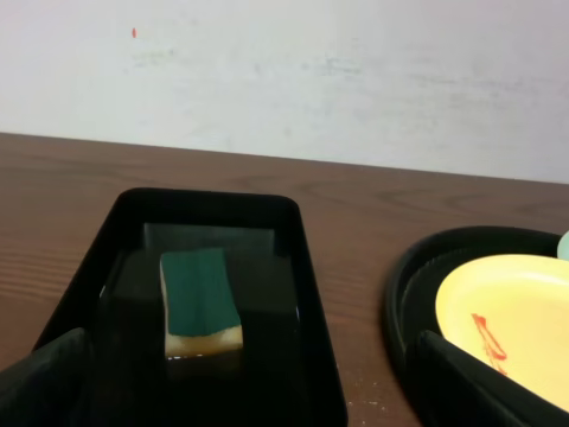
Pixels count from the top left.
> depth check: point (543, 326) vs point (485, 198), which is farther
Point (485, 198), I'd say.
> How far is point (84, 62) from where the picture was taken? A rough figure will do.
Depth: 545 mm.
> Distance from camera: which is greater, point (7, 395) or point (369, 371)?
Point (369, 371) is further.
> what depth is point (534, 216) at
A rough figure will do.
I'd say 538 mm.
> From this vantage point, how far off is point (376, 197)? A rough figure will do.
Roughly 538 mm from the viewpoint.
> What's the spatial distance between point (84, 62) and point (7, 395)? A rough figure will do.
I'd say 600 mm.
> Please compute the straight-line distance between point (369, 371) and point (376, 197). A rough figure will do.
Roughly 290 mm in a straight line.
